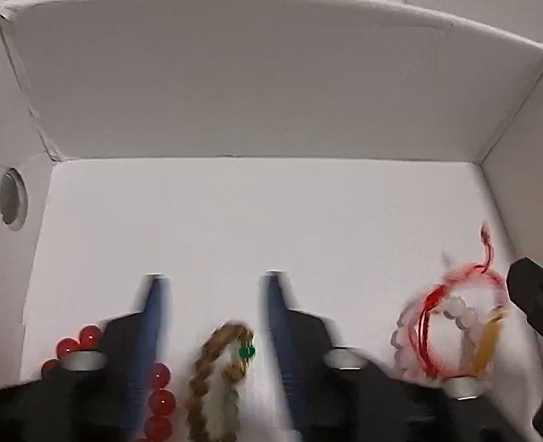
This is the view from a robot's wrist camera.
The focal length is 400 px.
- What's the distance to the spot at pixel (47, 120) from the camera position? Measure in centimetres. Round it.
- 20 centimeters
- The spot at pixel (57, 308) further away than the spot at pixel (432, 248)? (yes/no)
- no
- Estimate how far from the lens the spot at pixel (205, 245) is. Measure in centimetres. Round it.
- 22 centimeters
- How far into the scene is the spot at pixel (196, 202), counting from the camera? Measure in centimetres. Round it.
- 24 centimeters
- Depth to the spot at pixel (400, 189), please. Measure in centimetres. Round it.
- 27 centimeters
